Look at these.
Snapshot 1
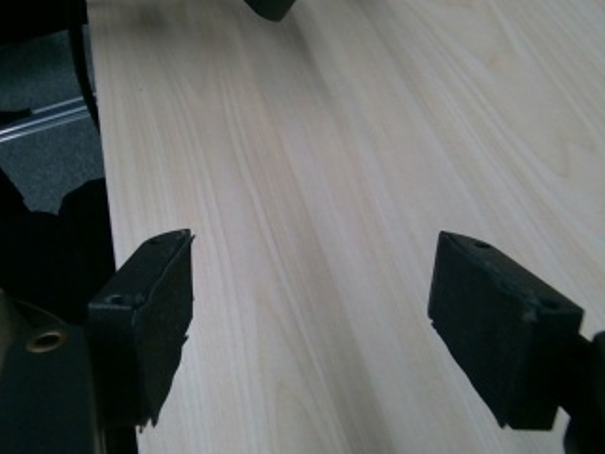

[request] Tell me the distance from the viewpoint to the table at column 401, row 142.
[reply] 234 mm
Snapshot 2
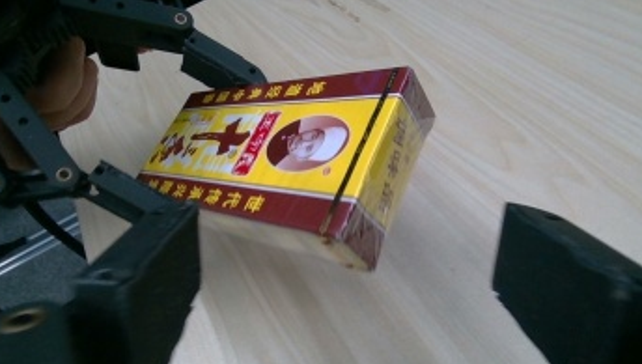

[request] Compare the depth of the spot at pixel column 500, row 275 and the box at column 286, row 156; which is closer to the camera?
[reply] the spot at pixel column 500, row 275
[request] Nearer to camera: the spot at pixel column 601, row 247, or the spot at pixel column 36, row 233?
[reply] the spot at pixel column 601, row 247
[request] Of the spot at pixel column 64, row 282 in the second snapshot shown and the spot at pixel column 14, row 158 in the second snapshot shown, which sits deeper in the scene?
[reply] the spot at pixel column 64, row 282 in the second snapshot shown
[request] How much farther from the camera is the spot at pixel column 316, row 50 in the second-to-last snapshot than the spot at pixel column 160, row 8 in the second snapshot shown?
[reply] 101 mm
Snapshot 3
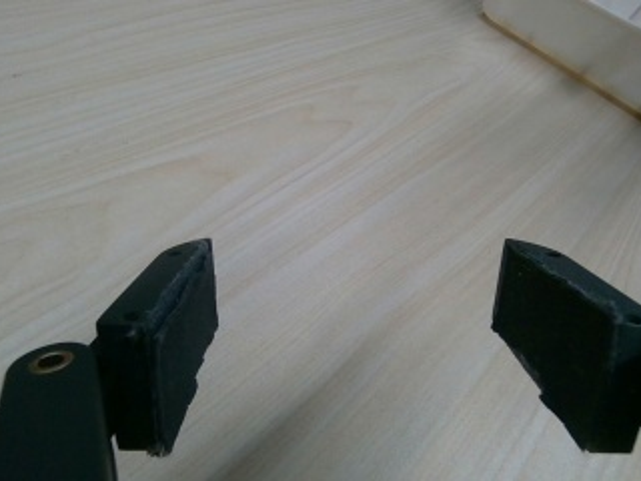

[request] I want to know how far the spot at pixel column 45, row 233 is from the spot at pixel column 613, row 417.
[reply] 177 mm
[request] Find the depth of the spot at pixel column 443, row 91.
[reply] 286 mm
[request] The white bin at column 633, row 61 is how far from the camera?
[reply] 306 mm
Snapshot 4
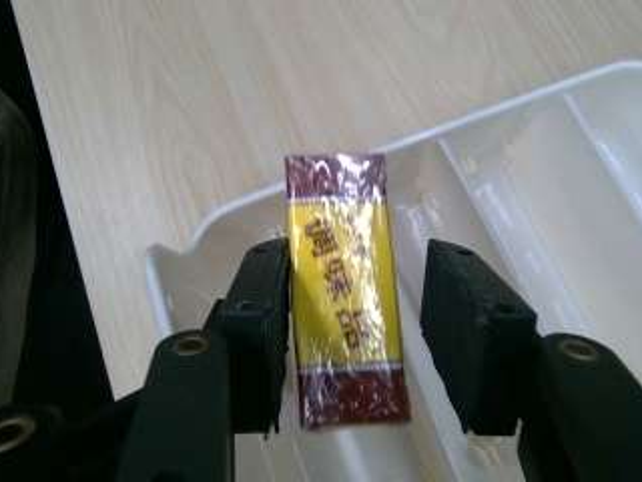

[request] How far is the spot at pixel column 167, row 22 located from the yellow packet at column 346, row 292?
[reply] 241 mm
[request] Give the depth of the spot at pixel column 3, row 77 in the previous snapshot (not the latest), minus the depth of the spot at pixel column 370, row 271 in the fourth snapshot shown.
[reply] 104 mm
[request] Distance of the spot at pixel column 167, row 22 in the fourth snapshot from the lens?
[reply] 263 mm
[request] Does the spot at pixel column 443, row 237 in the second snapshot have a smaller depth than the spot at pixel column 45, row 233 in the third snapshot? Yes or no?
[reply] no
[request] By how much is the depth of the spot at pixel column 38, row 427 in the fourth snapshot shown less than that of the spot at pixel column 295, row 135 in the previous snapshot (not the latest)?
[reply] 172 mm
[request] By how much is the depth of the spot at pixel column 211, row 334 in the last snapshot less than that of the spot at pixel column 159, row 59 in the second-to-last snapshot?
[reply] 166 mm
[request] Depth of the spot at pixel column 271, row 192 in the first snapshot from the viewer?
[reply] 225 mm
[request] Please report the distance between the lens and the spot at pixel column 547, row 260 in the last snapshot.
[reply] 222 mm
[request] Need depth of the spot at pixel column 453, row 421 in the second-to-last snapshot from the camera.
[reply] 153 mm
